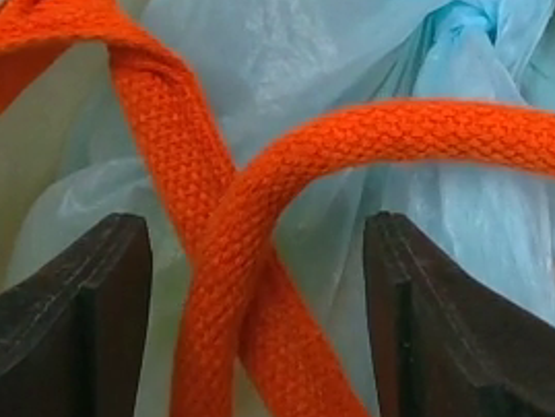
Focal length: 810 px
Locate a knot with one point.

461,7

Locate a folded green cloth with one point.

I don't see the folded green cloth anywhere in the frame.

